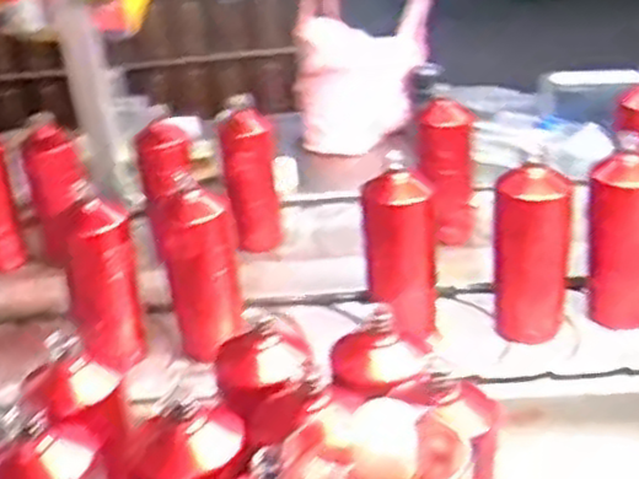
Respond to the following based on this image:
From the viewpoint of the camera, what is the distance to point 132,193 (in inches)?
54.29

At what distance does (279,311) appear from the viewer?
106.7cm

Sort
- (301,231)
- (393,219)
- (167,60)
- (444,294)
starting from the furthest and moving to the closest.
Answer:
(167,60), (301,231), (444,294), (393,219)

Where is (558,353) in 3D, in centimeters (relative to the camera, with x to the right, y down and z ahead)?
(29.1, 13.9, 104.3)

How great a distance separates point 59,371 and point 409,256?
1.381 ft

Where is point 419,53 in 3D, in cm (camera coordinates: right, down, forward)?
(18.0, -33.5, 153.2)

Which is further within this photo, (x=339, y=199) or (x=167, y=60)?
(x=167, y=60)

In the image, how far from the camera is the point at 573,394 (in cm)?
86.7

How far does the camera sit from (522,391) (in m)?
0.876

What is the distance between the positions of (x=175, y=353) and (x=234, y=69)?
1308 mm

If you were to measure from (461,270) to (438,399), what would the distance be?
0.559 metres

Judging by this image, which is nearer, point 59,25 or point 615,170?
point 615,170

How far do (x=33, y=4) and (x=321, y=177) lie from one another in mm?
634

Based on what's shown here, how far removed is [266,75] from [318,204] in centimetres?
93.2

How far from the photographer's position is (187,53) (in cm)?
219.1

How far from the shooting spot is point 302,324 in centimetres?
104.9

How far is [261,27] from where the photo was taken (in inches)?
82.53

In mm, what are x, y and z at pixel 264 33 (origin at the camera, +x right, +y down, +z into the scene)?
(-136, -513, 2116)

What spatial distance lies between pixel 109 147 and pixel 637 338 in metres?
0.827

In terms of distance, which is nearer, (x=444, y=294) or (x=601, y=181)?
(x=601, y=181)

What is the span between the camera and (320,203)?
133.8 centimetres

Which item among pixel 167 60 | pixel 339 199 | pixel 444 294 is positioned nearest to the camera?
pixel 444 294

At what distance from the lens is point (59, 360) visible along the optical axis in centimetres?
66.4
